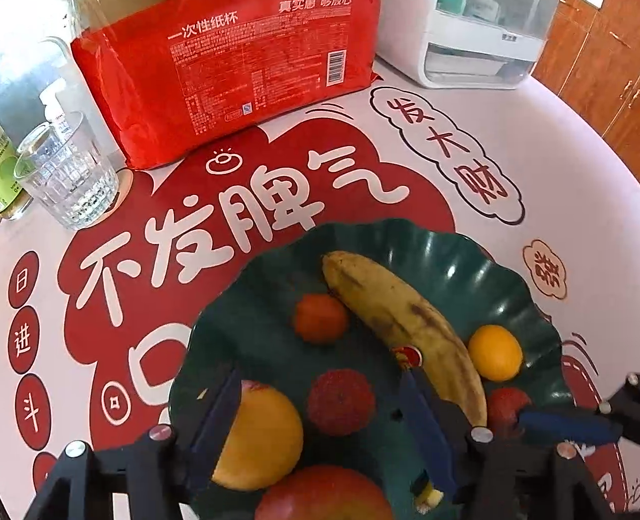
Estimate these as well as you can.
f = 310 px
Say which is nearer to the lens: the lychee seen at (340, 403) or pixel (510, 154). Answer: The lychee seen at (340, 403).
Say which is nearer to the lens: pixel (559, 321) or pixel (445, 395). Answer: Pixel (445, 395).
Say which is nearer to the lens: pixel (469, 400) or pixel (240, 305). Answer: Pixel (469, 400).
